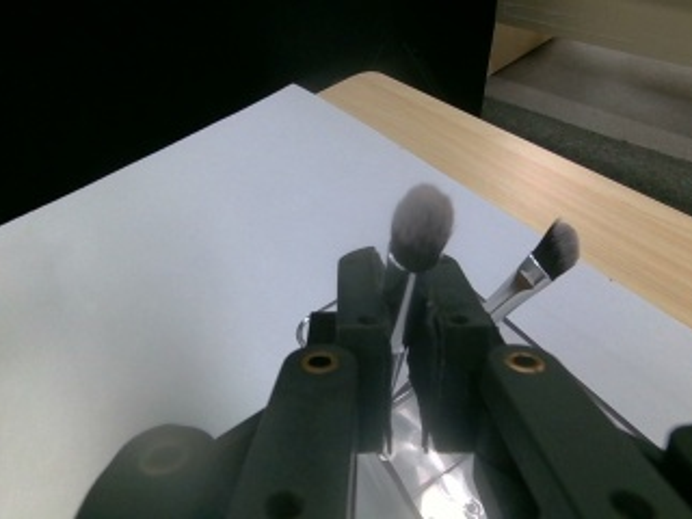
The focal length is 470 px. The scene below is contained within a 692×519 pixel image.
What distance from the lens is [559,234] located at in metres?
0.121

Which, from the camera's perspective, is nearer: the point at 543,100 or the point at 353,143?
the point at 353,143

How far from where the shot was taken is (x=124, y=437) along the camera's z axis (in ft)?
0.870

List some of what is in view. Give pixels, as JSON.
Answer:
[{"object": "round-tipped makeup brush", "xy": [420, 230]}]

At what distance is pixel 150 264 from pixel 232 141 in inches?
6.45

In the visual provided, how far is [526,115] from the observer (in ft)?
5.058

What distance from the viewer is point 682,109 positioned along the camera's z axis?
1407 mm

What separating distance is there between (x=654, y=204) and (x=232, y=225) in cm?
31.8

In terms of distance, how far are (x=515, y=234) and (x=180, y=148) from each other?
33.9 cm

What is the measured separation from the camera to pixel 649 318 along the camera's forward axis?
25.3 cm

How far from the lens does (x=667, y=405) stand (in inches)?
8.73

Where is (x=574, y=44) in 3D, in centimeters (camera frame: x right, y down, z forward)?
(87.5, -82.6, 177.8)

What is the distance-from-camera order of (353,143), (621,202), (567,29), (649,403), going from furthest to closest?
(567,29) → (353,143) → (621,202) → (649,403)

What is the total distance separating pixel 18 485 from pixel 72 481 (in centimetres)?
3.2

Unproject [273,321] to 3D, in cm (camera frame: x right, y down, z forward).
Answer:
(-4.6, 3.9, 30.2)

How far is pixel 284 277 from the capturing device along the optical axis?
1.071 ft

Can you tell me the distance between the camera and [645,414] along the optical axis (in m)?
0.221

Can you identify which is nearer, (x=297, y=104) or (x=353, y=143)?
(x=353, y=143)
